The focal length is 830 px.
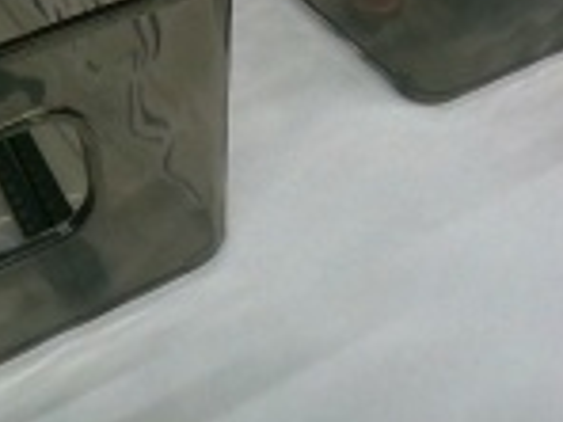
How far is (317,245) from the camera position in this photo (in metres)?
0.203

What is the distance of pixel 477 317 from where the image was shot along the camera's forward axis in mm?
191

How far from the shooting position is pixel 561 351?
186 millimetres

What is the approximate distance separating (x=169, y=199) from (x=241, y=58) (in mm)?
90

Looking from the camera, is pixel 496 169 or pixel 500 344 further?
pixel 496 169

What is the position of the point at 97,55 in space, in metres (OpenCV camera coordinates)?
(-0.030, -0.025, 0.135)

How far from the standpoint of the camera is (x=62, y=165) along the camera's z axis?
0.209 metres

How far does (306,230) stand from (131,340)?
5.2cm

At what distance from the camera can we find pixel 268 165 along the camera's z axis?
22.0 centimetres

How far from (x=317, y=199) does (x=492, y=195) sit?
4.5 centimetres

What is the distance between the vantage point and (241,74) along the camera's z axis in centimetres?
24.5

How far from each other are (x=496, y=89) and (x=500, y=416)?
107 millimetres

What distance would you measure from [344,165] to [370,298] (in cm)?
4.4

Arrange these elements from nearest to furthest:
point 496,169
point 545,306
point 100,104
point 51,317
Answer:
1. point 100,104
2. point 51,317
3. point 545,306
4. point 496,169

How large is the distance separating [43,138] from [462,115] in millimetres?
115

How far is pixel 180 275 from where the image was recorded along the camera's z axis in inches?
7.59

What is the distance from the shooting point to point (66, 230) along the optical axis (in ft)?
0.525

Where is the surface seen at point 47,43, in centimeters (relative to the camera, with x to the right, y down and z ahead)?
(-3.6, -2.6, 12.8)

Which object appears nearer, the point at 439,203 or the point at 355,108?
the point at 439,203

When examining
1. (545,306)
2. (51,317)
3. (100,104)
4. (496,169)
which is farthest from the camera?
(496,169)

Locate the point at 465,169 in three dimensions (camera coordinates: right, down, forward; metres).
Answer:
(0.048, -0.011, 0.223)

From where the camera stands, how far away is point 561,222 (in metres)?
0.213
